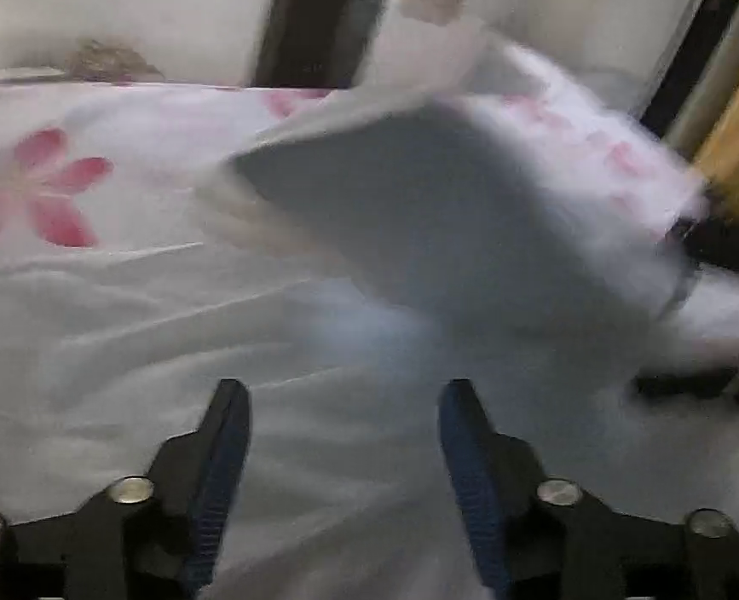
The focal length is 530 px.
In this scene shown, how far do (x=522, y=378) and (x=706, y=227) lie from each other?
127 millimetres

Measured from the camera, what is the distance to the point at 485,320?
0.881ft

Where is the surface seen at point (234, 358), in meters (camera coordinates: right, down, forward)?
(-0.052, 0.023, 0.198)

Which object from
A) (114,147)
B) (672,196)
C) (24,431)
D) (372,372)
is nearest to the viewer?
(24,431)

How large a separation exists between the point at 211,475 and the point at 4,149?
25.8 cm

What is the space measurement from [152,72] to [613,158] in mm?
1454

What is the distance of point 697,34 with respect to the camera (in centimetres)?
74.0

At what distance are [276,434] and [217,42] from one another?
1777mm

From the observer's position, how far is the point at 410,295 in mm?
260

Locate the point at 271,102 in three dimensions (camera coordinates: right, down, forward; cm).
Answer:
(-7.6, -15.3, 38.6)

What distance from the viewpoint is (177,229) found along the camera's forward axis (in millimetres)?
251

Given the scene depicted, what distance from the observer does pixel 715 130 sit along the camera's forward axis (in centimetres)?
69.8

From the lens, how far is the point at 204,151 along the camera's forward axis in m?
0.308

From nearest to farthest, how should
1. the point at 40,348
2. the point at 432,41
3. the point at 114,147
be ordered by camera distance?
the point at 40,348, the point at 114,147, the point at 432,41

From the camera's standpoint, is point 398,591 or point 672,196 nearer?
point 398,591

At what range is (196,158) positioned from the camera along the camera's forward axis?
301 millimetres

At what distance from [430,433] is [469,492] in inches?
4.69

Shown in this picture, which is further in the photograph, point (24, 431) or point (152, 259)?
point (152, 259)

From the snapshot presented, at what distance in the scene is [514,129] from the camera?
0.518 m

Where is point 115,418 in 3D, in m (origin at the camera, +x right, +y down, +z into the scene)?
(-0.085, 0.041, 0.159)

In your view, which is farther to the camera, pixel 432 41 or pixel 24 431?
pixel 432 41

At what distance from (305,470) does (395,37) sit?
2.118 meters

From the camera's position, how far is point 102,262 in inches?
8.46
